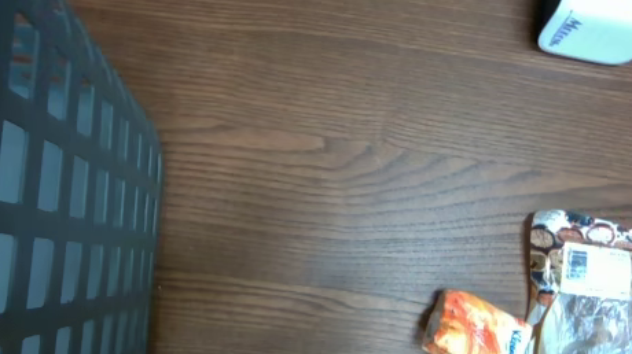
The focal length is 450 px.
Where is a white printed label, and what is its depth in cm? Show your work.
Position in the image: (595, 276)
Opposite edges: (563, 267), (631, 275)
Size in the image = √((631 − 563)² + (275 − 267)²) = 68 px
Actual size ≈ 5.0 cm
Depth = focal length × actual size / size in the image = 450 × 5.0 / 68 = 33.1 cm
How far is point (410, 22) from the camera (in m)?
0.382
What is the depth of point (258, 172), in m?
0.361
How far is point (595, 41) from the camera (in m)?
0.364
